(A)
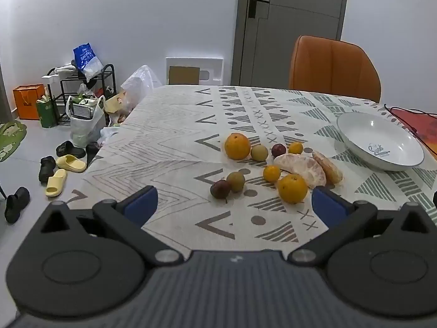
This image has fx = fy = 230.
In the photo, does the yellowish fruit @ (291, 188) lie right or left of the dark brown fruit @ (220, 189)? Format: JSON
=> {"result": "right"}
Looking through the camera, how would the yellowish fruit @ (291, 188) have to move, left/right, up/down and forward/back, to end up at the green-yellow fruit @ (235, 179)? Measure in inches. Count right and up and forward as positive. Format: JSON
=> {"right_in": -2.8, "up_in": 0.3, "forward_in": 0.7}
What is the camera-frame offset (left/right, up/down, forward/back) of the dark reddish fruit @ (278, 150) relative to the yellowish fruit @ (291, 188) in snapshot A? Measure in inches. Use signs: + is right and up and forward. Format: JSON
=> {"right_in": -0.1, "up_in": 1.7, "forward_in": 3.6}
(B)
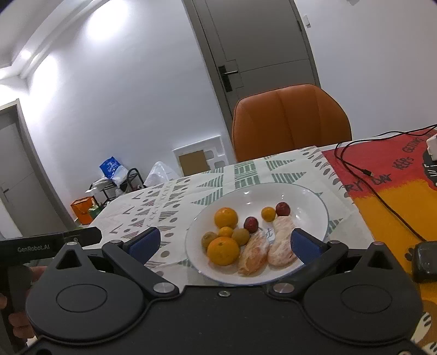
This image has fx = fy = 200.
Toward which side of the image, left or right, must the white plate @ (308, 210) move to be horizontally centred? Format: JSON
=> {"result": "left"}
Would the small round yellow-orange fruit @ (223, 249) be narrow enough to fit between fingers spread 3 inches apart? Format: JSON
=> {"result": true}
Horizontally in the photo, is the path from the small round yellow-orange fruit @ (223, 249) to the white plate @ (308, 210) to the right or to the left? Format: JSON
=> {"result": "right"}
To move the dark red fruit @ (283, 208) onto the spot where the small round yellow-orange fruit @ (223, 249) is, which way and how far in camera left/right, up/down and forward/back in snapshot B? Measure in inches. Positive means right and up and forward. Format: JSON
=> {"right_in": -3.7, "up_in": -1.8, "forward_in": -2.1}
